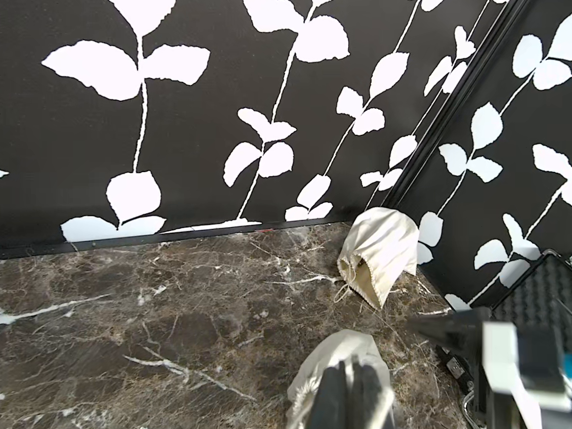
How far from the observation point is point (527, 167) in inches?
25.89

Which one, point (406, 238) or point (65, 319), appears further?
point (406, 238)

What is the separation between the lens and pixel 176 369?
1.546 feet

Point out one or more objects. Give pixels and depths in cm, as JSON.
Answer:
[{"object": "corner bag", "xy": [378, 252], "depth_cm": 67.7}]

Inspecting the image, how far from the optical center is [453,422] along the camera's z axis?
537mm

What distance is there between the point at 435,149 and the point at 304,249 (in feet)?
1.491

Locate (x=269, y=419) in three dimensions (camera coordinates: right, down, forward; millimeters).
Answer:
(-16, 247, 460)

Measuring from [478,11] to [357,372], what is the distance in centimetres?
79.7

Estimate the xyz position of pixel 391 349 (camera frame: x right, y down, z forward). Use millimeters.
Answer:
(200, 235, 608)

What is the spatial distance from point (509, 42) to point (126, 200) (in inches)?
33.11

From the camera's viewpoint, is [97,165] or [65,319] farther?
[97,165]

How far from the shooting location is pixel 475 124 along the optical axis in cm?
75.0

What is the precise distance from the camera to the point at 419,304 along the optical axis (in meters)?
0.723

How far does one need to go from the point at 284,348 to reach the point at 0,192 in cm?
41.4

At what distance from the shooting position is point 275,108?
0.576 m

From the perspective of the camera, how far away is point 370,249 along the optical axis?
0.665 metres

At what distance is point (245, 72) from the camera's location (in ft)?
1.668

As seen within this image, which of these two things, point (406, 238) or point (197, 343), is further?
point (406, 238)
